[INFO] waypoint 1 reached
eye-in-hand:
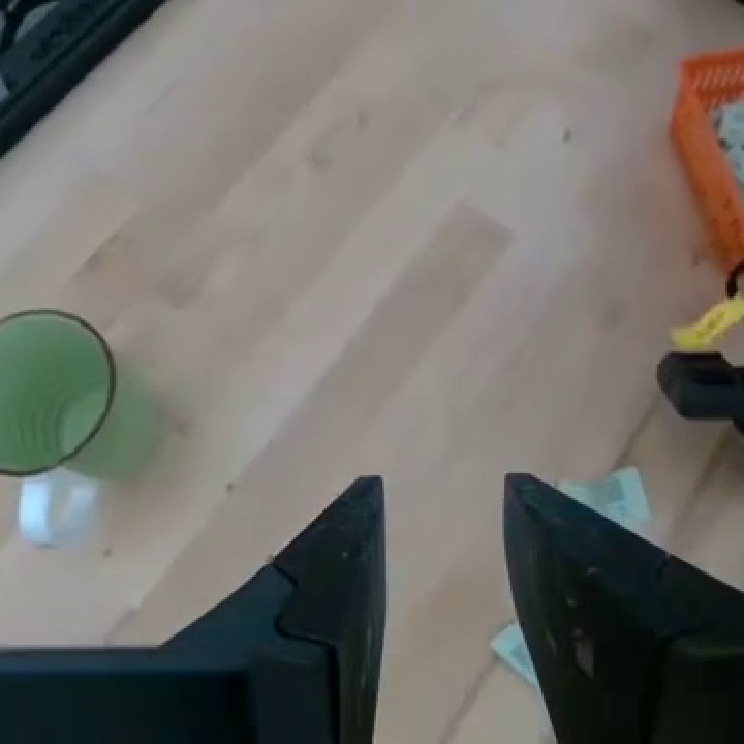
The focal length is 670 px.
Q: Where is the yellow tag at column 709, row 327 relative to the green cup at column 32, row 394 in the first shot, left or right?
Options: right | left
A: right
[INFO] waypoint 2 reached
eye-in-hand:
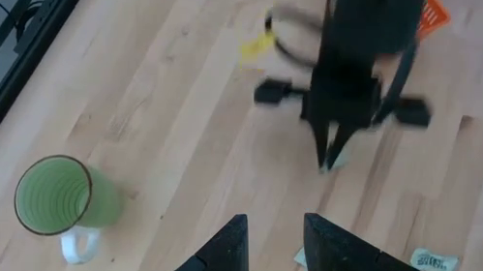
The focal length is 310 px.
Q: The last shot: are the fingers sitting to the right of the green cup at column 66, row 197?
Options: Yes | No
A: Yes
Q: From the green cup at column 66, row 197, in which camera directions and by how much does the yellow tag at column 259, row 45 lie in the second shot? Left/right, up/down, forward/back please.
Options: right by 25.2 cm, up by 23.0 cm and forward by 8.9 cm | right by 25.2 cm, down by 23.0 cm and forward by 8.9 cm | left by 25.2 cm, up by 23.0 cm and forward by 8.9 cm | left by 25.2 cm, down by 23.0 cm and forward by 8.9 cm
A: right by 25.2 cm, up by 23.0 cm and forward by 8.9 cm
